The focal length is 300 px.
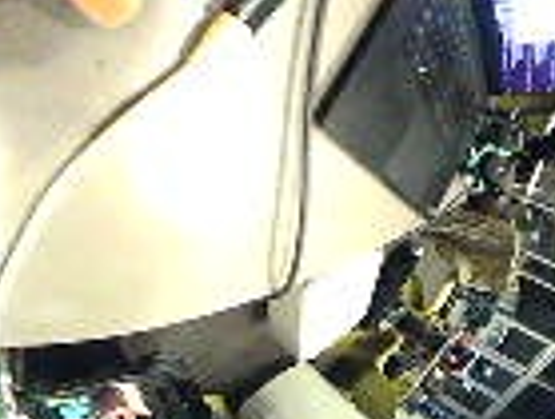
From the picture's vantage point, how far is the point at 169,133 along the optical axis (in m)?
0.145

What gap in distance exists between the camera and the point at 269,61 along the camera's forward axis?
0.158 meters

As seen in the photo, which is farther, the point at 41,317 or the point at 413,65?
the point at 413,65

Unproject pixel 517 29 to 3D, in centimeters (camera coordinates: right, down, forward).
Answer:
(31.4, -20.3, 26.8)

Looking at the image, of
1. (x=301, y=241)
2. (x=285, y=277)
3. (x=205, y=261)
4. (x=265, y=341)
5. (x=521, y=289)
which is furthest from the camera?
(x=521, y=289)

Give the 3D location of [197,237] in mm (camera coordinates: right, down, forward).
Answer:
(-50, 19, 193)

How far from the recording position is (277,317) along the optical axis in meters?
1.423

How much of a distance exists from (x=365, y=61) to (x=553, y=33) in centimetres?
32.1

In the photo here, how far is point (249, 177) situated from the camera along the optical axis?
0.639 ft

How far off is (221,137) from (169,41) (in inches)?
2.42

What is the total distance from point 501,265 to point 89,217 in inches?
53.24

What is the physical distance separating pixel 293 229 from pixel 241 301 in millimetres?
76

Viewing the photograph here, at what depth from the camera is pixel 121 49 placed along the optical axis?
10.9 cm

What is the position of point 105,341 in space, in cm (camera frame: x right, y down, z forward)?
(-52.9, 45.3, 88.7)

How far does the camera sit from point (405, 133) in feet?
0.888

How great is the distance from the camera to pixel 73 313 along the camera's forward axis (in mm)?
165

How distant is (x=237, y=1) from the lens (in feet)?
0.377

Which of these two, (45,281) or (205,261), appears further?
(205,261)

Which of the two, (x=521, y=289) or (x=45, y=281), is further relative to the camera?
(x=521, y=289)

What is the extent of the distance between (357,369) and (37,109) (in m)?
2.634

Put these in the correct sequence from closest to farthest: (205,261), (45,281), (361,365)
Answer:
(45,281) < (205,261) < (361,365)

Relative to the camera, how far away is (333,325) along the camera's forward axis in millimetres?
1427

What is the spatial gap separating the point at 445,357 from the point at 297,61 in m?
3.451
